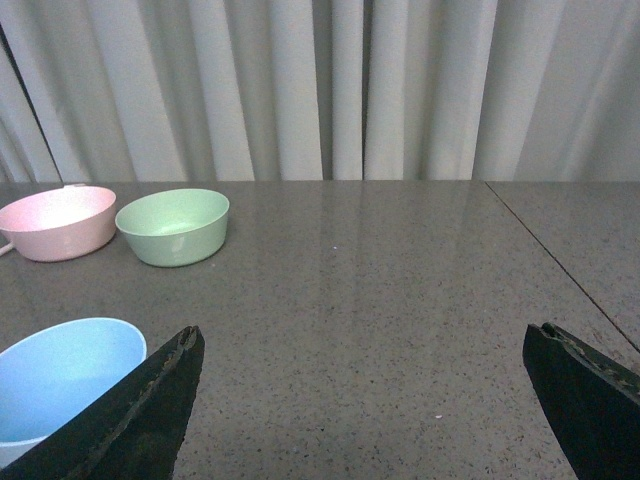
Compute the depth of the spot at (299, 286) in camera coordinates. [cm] The spot at (299, 286) sits about 38.4 centimeters away.
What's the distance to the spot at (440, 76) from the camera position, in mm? Close to 573 millimeters.
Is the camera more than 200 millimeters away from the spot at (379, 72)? yes
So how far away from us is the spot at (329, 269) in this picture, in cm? Its depth is about 40.9 centimeters.
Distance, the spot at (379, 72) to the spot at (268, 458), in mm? Somewhere around 496 millimeters.
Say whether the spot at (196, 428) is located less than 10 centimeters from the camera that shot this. no
